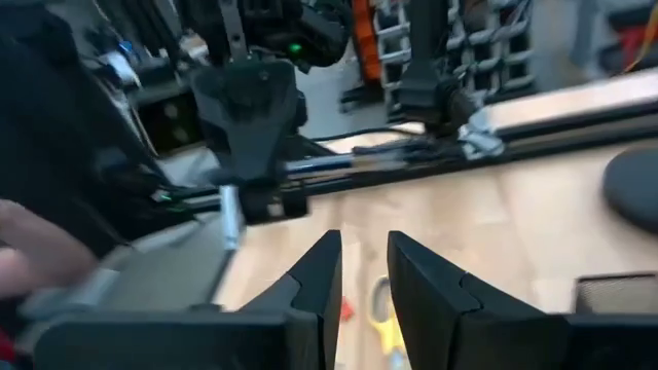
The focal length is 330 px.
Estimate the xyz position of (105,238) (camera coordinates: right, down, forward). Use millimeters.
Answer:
(-446, 104, 649)

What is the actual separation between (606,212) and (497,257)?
0.464 ft

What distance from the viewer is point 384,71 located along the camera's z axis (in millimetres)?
2172

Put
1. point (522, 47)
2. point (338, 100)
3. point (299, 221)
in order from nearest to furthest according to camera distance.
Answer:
point (299, 221) < point (522, 47) < point (338, 100)

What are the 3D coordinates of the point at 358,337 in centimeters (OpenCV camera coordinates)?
(3.2, 17.3, 37.7)

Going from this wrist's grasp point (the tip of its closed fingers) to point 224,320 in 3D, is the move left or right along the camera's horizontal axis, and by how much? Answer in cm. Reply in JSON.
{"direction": "left", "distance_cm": 2.2}

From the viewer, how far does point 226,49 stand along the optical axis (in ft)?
0.639

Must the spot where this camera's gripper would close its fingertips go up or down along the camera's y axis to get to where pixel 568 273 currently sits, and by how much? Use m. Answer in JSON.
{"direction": "down", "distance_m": 0.076}

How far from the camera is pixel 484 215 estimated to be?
0.450 meters

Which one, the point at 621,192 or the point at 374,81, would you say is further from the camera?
the point at 374,81

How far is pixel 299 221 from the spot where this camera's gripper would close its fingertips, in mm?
467

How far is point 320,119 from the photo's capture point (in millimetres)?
2778

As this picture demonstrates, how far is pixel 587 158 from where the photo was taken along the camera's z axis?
0.464 m

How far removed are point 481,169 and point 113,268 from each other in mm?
706

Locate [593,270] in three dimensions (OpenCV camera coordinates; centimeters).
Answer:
(28.0, 9.0, 34.8)

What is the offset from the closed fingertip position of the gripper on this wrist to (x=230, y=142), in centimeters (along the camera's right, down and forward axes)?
(-6.2, -4.1, 6.0)

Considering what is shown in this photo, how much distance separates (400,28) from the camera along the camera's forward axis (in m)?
1.968

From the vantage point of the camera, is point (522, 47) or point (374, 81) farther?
point (374, 81)

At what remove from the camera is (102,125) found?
0.613 metres

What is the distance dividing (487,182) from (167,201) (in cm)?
63.2

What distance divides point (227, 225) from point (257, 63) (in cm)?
43.5

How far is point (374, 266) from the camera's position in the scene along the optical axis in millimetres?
444

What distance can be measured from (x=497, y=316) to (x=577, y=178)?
49.8 cm

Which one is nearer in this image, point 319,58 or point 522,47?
point 319,58

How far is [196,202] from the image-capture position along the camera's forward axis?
27.49 inches

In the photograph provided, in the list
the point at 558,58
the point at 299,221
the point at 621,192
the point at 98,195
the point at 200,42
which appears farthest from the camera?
the point at 558,58

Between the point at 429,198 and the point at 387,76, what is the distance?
184.8cm
